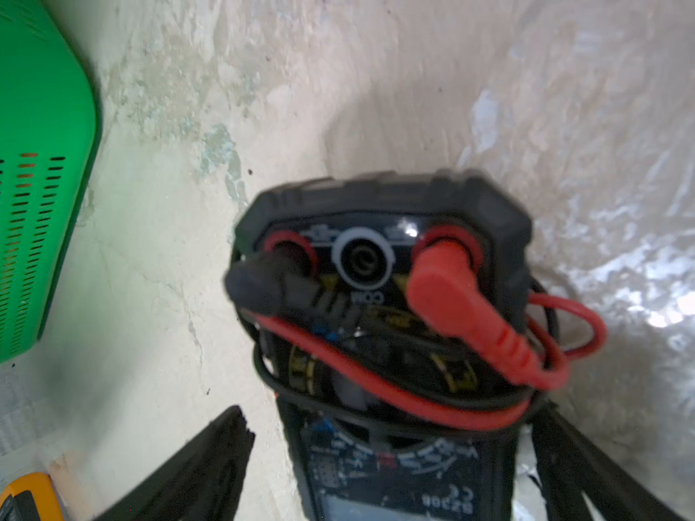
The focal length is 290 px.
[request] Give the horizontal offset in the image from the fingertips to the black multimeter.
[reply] Roughly 0.002 meters to the left.
